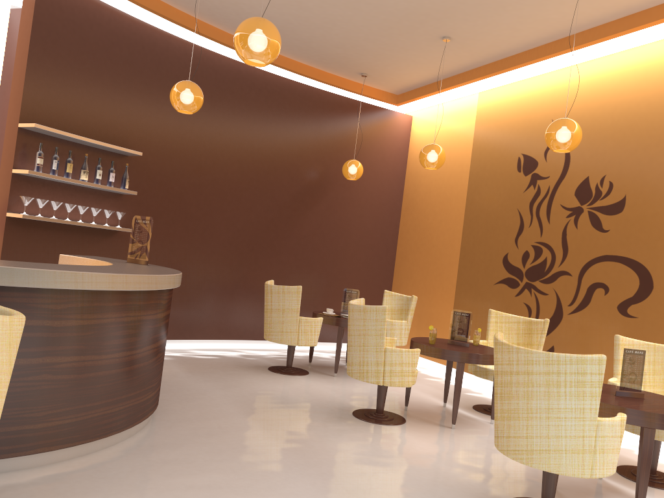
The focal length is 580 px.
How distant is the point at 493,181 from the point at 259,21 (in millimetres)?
4736

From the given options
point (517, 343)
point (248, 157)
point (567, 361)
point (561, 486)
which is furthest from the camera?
point (248, 157)

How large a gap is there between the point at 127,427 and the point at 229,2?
4649 millimetres

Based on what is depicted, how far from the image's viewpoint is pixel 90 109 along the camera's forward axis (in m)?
6.18

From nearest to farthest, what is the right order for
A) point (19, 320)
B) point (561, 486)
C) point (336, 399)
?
point (19, 320), point (561, 486), point (336, 399)

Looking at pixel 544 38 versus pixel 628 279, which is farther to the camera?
pixel 544 38

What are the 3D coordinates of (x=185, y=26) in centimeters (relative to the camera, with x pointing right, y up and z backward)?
(-173, 262, -676)

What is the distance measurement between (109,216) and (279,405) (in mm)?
2915

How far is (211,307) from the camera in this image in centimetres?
756

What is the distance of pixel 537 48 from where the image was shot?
646 cm

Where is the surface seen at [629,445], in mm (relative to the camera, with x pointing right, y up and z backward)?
(2691, -1777, -5193)

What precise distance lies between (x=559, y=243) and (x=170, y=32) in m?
5.26

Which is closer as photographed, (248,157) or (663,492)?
(663,492)

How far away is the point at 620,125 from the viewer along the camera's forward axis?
592 centimetres

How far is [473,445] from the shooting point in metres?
4.60

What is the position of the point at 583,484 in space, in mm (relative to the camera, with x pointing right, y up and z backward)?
(1745, -1637, -3994)

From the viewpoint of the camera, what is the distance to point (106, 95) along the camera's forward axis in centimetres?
633

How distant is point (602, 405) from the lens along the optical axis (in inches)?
137

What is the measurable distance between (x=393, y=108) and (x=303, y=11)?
324 centimetres

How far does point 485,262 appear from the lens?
24.3ft

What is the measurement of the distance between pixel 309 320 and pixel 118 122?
3.08 metres

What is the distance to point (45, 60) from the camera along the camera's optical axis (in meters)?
5.72

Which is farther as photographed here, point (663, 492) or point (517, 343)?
point (517, 343)
